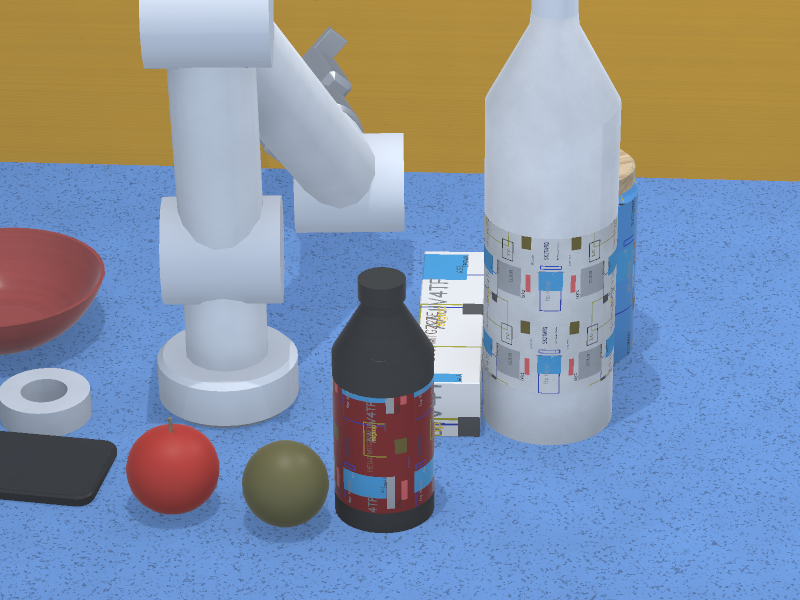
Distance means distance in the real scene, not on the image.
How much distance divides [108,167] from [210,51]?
1.793 ft

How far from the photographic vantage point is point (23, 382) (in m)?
1.907

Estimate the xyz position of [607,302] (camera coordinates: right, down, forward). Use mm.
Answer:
(137, 2, 1836)

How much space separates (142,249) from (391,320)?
0.452m

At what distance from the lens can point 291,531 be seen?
177.3 cm

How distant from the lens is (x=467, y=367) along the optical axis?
1.873 meters

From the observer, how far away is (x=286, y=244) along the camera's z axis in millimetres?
2129

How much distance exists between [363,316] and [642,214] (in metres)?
0.501

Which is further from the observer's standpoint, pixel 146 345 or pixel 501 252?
pixel 146 345

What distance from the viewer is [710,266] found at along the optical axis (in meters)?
2.091

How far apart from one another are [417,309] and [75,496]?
0.347 meters

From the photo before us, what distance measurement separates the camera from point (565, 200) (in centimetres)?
177.9

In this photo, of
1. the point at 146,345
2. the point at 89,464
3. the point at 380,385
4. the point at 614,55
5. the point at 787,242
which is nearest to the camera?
the point at 380,385

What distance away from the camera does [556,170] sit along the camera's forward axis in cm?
176.8

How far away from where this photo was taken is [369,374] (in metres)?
1.717

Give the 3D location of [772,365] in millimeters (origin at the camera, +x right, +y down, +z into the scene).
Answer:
(262, 46, 1957)

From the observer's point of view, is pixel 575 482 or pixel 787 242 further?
pixel 787 242
